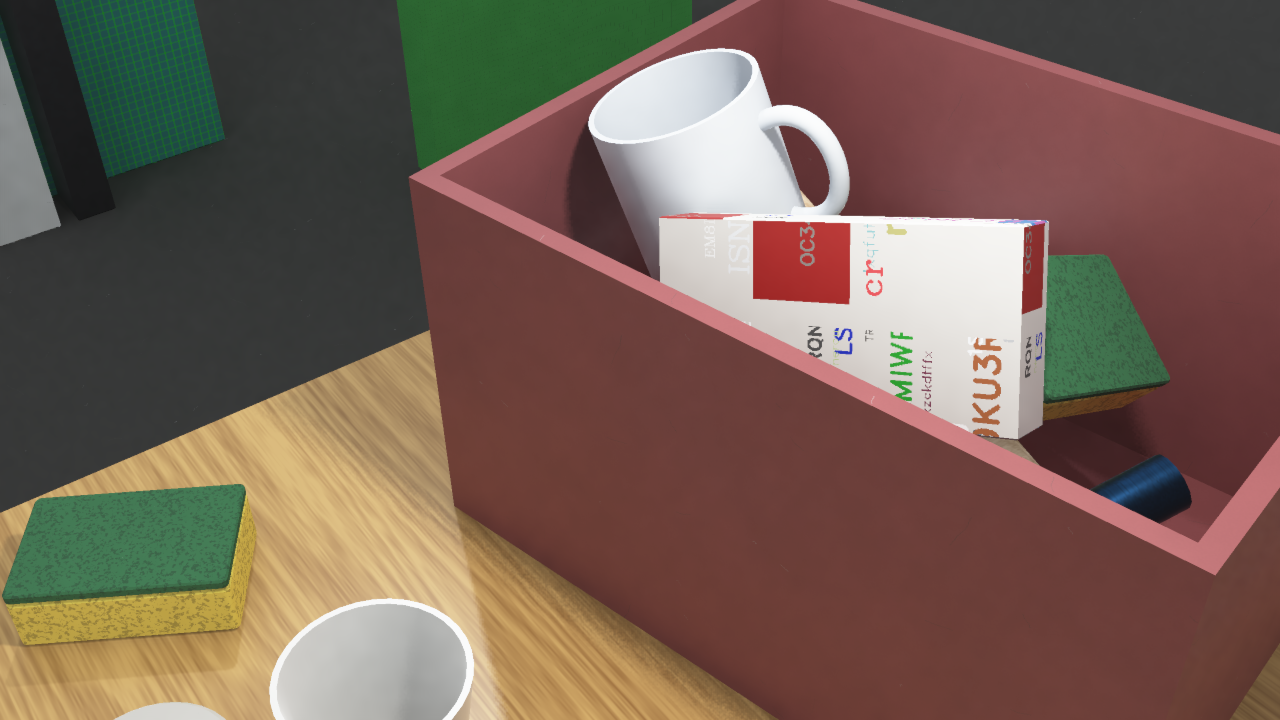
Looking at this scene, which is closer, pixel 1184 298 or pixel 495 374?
pixel 495 374

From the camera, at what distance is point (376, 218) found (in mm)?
2551

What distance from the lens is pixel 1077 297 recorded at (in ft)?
2.257

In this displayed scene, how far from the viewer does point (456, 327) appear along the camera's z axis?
0.715 metres

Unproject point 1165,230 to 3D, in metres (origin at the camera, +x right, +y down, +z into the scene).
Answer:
(0.279, -0.069, 0.750)

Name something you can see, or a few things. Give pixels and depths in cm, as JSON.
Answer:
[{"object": "box", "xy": [886, 301], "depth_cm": 61.5}, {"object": "sponge", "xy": [132, 564], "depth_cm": 73.0}]

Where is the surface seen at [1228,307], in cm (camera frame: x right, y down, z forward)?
(31.2, -2.8, 74.7)

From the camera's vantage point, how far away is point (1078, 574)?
51.0cm

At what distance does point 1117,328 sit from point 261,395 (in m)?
1.680

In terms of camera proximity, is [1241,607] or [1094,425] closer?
[1241,607]

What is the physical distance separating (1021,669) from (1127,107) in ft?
1.060

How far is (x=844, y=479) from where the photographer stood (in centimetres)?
57.1

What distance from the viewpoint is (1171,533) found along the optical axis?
0.484 metres

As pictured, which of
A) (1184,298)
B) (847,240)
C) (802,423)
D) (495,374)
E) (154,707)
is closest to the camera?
(154,707)

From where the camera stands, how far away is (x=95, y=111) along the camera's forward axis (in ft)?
8.507

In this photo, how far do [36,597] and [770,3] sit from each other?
0.521m

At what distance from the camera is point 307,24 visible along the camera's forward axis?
3.189 metres

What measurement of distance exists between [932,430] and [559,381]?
0.210m
